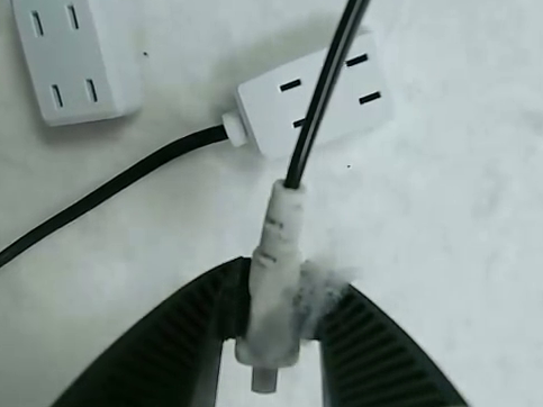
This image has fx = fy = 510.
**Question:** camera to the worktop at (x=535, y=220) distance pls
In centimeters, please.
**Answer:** The camera is 17.6 centimeters from the worktop at (x=535, y=220).

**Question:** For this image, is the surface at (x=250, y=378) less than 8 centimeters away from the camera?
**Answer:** No

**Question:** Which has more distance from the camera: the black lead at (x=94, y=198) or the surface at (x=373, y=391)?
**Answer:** Farther: the black lead at (x=94, y=198)

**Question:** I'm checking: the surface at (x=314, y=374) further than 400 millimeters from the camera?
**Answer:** No

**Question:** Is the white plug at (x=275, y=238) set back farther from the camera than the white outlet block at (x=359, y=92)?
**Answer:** No

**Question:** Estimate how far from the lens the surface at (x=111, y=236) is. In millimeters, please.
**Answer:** Roughly 189 millimeters from the viewpoint.

